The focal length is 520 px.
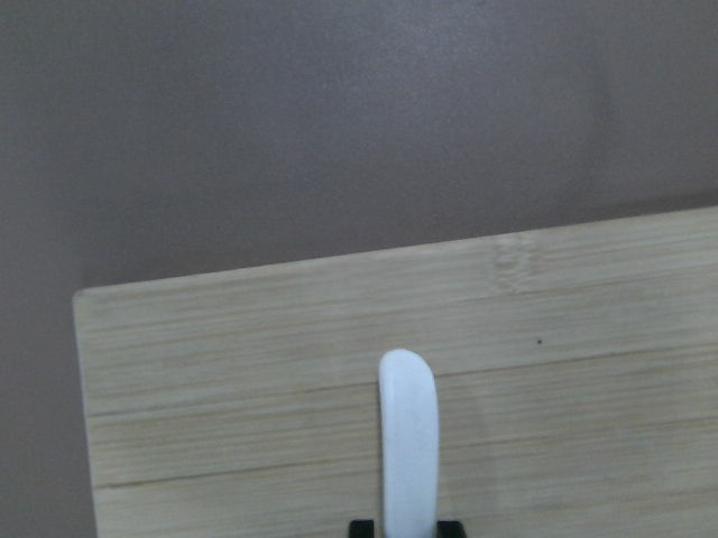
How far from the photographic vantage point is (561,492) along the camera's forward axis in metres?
0.160

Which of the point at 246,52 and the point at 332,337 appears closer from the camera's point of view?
the point at 332,337

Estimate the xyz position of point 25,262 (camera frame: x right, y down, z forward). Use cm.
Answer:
(-12.0, -0.2, 18.6)

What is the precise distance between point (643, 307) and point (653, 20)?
103 millimetres

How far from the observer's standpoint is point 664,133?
180 mm

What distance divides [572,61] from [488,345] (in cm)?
10.5

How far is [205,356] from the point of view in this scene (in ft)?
0.542

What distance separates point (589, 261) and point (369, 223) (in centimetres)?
7.3

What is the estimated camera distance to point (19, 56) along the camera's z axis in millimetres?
189

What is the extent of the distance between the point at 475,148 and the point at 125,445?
0.500 ft

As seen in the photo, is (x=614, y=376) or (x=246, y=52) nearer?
(x=614, y=376)

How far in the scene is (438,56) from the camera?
184 millimetres

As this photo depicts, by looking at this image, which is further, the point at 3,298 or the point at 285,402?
the point at 3,298

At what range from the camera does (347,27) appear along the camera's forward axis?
18.5cm

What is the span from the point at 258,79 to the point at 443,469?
0.146 meters

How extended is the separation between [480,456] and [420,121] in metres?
0.114

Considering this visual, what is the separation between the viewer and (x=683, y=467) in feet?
0.521

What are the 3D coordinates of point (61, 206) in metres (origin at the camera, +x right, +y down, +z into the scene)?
(-0.108, -0.022, 0.186)

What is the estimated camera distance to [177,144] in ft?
0.609

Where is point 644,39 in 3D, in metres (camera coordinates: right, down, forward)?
(0.100, -0.080, 0.182)

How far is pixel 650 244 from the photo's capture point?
6.39 inches
